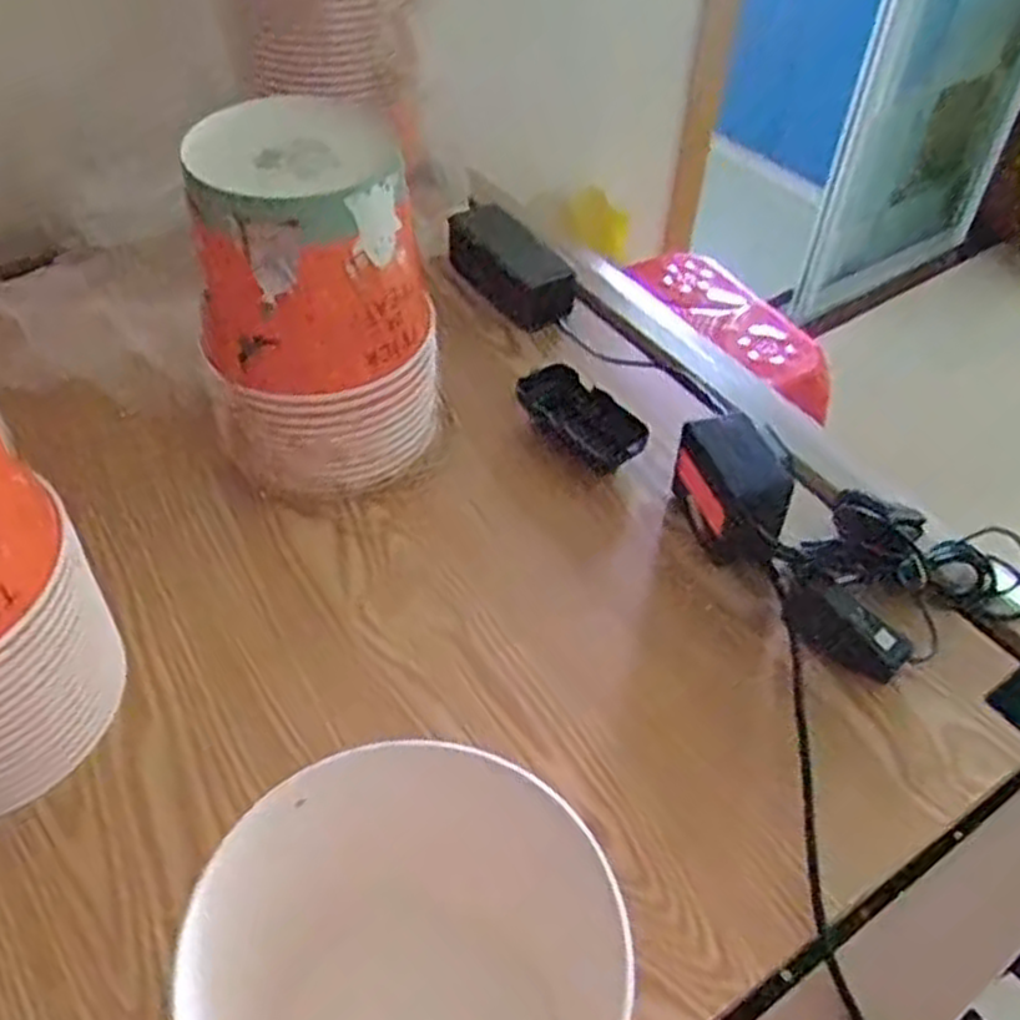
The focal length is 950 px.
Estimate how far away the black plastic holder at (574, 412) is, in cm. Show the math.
Edges: (524, 375), (633, 458)
True size ≈ 10.2 cm
Apparent size = sqrt((633 - 524)^2 + (458 - 375)^2) = 137 px
Depth = focal length * true size / apparent size = 950 * 10.2 / 137 = 70.7 cm
